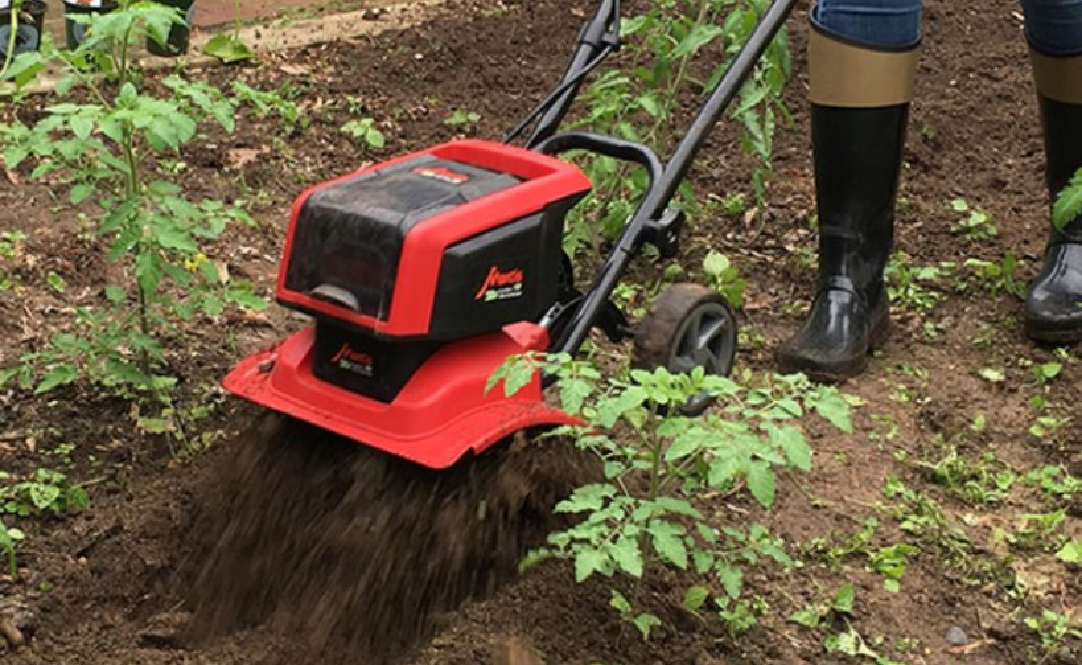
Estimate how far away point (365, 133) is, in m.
4.160
